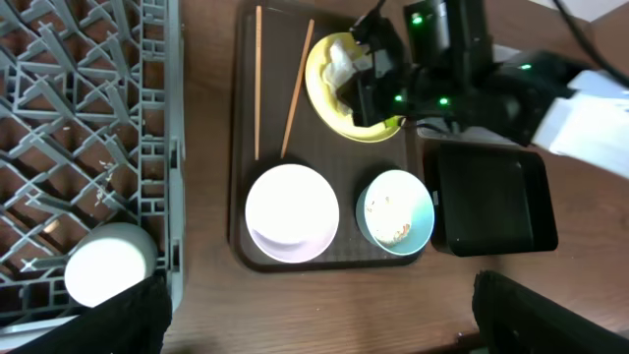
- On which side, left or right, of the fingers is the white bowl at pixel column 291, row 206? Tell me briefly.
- I'm going with left.
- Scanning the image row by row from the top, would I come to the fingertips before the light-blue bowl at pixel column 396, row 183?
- No.
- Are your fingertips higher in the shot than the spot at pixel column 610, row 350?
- Yes.
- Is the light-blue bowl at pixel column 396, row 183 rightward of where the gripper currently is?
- Yes.
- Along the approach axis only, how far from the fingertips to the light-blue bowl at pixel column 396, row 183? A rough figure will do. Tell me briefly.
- About 36 cm, forward only.
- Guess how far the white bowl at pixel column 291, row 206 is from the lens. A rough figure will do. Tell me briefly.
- Estimated at 43 cm.
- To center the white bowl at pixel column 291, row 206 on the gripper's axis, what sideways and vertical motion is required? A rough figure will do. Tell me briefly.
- Shift 3 cm to the left and 15 cm down.
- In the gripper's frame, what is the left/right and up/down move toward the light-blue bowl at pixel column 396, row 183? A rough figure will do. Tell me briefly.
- Shift 12 cm to the right and 15 cm down.
